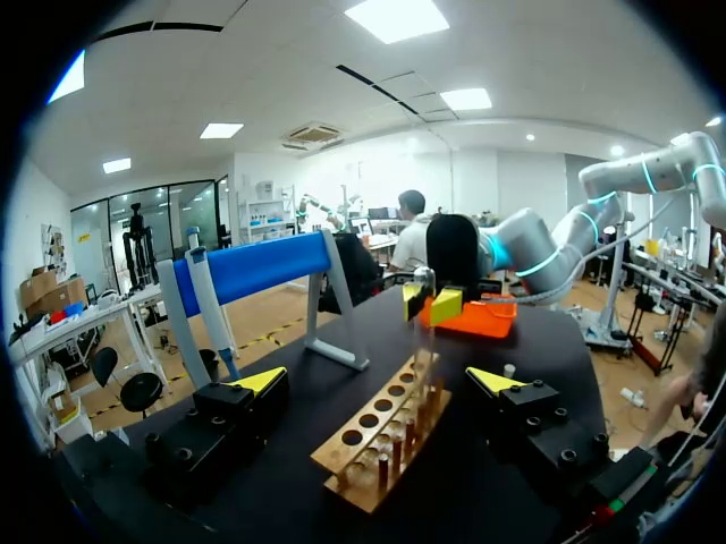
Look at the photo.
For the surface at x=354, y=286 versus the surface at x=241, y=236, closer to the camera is the surface at x=354, y=286.
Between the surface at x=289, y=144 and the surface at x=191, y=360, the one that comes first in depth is the surface at x=191, y=360.
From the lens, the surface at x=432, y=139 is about 3.99 m away.
